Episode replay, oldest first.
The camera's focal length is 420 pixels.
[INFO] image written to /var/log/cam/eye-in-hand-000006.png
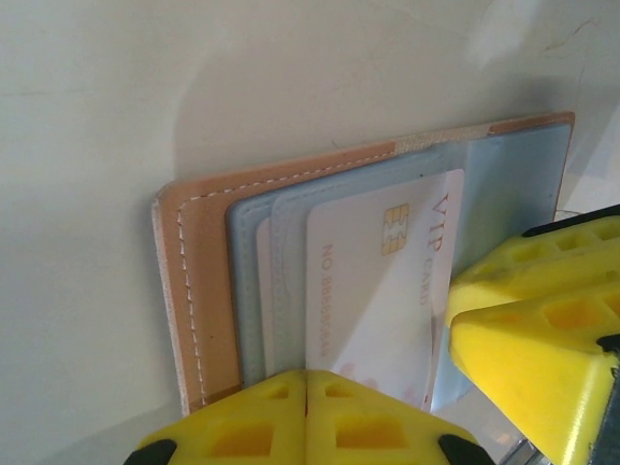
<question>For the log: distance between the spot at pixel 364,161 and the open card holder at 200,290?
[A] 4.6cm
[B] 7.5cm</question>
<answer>A</answer>
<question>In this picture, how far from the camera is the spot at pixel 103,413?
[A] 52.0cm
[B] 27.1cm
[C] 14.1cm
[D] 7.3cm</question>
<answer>D</answer>
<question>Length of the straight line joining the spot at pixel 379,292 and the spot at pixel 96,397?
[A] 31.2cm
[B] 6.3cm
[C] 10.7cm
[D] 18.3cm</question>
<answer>B</answer>
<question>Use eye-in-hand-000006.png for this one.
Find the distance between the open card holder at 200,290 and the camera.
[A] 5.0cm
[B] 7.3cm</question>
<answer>B</answer>
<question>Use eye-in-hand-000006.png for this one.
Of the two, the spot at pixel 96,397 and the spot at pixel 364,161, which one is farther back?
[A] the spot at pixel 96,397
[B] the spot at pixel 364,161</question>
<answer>B</answer>
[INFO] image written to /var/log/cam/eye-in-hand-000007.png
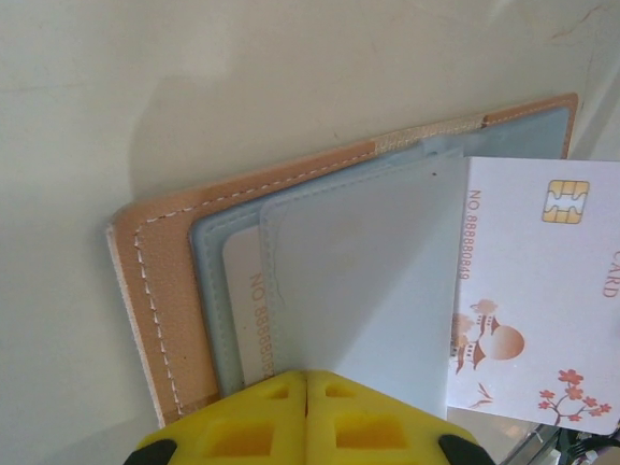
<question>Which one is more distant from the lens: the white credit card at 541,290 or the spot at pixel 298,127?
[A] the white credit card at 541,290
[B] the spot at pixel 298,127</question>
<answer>A</answer>
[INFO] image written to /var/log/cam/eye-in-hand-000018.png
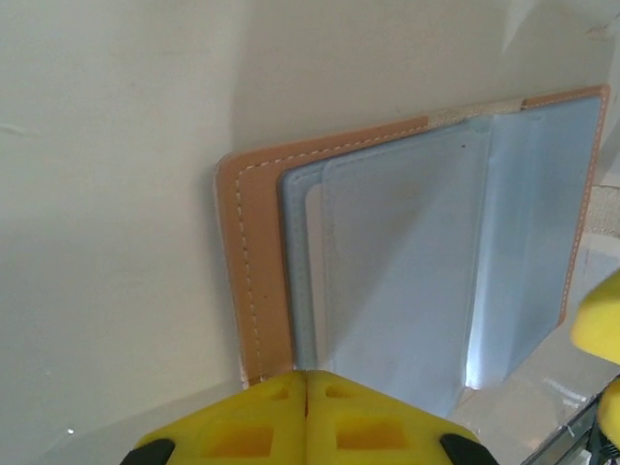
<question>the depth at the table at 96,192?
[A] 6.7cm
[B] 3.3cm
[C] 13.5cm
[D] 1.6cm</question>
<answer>A</answer>
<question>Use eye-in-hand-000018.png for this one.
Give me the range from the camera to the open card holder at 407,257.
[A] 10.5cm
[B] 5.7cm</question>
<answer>A</answer>
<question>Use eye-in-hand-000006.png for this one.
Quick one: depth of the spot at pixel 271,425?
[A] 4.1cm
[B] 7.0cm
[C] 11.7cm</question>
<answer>B</answer>
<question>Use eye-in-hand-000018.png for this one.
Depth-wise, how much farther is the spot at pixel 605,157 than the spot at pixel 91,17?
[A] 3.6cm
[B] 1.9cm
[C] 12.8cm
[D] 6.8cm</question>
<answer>C</answer>
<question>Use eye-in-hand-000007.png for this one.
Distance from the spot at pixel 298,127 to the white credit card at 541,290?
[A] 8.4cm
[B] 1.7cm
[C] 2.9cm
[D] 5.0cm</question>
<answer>A</answer>
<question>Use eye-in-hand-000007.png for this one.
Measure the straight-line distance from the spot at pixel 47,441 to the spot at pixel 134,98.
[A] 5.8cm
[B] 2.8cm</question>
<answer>A</answer>
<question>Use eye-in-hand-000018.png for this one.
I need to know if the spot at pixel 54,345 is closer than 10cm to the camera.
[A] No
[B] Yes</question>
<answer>B</answer>
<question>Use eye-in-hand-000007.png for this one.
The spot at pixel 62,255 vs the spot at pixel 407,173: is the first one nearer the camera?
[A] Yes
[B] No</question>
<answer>A</answer>
